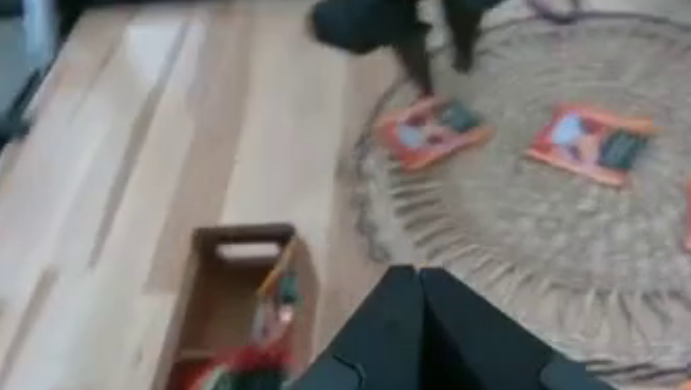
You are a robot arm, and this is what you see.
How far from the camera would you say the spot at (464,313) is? 8.8cm
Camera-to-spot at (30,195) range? 58.7cm
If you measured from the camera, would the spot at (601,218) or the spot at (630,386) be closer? The spot at (630,386)
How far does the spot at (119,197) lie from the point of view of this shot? 57.1cm
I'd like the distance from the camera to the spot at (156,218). 54.7cm
